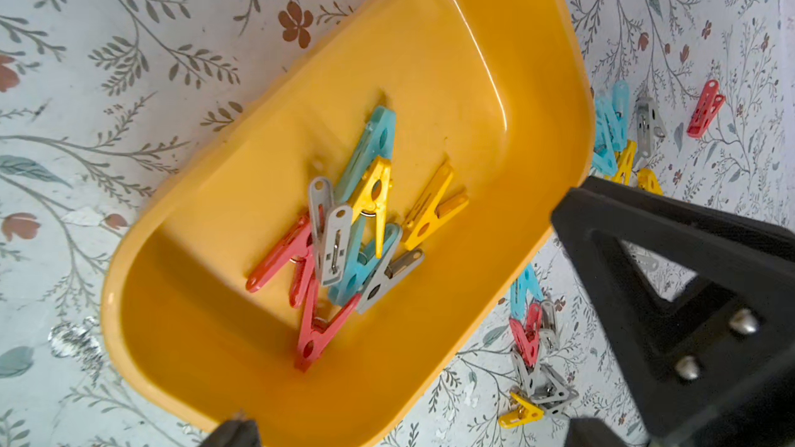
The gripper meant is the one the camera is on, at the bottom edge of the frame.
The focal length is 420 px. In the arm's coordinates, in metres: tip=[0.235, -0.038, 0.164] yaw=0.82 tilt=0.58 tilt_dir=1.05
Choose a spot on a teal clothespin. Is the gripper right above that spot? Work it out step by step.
Teal clothespin: pixel (378, 136)
Spot straight below the gripper: (260, 219)
Error right in the image ≈ 0.063 m
Error up in the image ≈ 0.035 m
Image right, in the arm's axes = (cos(yaw), sin(yaw)) = (cos(0.82), sin(0.82)) = (0.682, 0.731)
Image up, in the arm's axes = (-sin(yaw), cos(yaw)) = (-0.731, 0.682)
Move = error right × image right + error up × image up = 0.063 × (0.682, 0.731) + 0.035 × (-0.731, 0.682) = (0.017, 0.070) m
Goal = tip + move = (0.235, -0.038) + (0.017, 0.070) = (0.252, 0.032) m
Distance to move = √(0.017² + 0.070²) = 0.072 m
Lined up (within 0.02 m)? 0.072 ≥ 0.02, so no
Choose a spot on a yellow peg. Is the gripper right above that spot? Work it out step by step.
Yellow peg: pixel (428, 215)
Spot straight below the gripper: (260, 219)
Error right in the image ≈ 0.098 m
Error up in the image ≈ -0.017 m
Image right, in the arm's axes = (cos(yaw), sin(yaw)) = (cos(0.82), sin(0.82)) = (0.682, 0.731)
Image up, in the arm's axes = (-sin(yaw), cos(yaw)) = (-0.731, 0.682)
Move = error right × image right + error up × image up = 0.098 × (0.682, 0.731) + (-0.017) × (-0.731, 0.682) = (0.079, 0.060) m
Goal = tip + move = (0.235, -0.038) + (0.079, 0.060) = (0.314, 0.022) m
Distance to move = √(0.079² + 0.060²) = 0.099 m
Lined up (within 0.02 m)? 0.099 ≥ 0.02, so no
